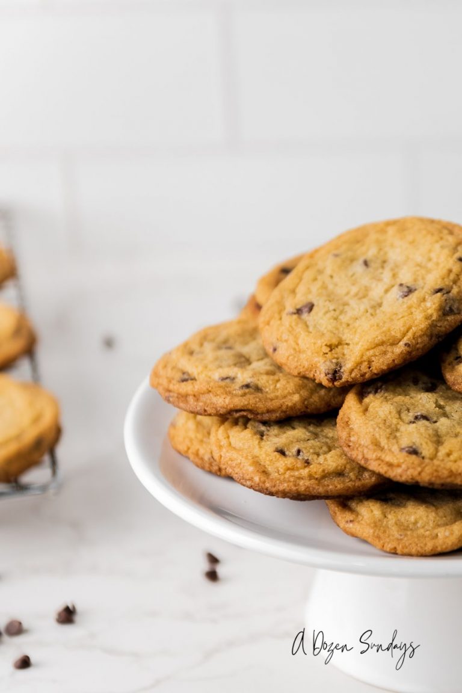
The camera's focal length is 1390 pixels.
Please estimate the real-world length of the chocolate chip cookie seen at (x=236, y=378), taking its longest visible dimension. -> Approx. 7.5 cm.
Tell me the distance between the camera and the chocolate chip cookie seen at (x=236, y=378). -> Approx. 55.3 cm.
